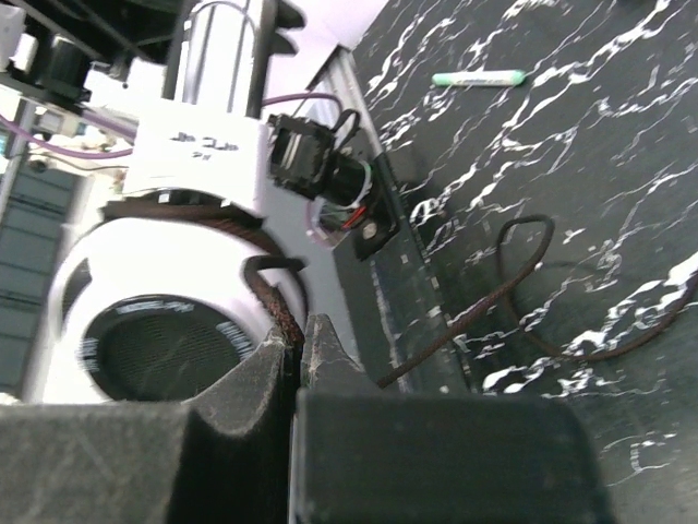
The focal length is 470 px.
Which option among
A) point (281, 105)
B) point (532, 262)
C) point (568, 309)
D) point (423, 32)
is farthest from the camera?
point (281, 105)

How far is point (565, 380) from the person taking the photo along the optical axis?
13.53 inches

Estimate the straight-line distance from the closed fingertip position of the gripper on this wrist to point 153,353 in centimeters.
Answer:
6.6

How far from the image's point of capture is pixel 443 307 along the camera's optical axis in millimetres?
457

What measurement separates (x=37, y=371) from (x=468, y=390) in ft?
7.126

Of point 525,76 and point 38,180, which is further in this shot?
point 38,180

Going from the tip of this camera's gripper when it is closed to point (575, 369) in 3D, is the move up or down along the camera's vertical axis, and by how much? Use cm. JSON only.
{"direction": "down", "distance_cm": 5.7}

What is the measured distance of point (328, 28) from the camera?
0.756 m

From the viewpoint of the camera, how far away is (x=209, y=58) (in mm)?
165

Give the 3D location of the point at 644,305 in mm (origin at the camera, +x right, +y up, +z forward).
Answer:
(195, -29, 319)

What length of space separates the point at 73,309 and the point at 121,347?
2.2 centimetres

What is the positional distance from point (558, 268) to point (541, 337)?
56 mm

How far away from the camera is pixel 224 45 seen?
0.550ft

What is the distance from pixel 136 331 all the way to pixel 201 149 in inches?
2.73

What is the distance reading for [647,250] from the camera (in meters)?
0.327

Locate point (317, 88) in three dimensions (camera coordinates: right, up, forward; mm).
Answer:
(-54, 297, 813)

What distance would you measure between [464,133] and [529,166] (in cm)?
9.9

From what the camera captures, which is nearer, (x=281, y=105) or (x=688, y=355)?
(x=688, y=355)

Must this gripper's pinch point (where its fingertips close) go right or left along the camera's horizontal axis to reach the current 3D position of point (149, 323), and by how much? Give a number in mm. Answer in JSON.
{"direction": "left", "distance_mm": 57}

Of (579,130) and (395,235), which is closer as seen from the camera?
(579,130)

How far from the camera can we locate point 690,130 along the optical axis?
327mm

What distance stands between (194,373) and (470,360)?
0.287 metres

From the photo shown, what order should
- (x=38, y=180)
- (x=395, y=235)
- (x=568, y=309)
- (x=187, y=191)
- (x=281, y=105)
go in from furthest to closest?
(x=38, y=180) → (x=281, y=105) → (x=395, y=235) → (x=568, y=309) → (x=187, y=191)

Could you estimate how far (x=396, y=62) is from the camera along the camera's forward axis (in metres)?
0.638

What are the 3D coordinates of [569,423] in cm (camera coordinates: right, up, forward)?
(1.5, -1.1, 3.3)

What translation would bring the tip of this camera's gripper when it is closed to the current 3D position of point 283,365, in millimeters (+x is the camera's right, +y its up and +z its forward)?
(0, -3, -48)

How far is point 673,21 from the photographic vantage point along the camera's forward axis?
35.8 centimetres
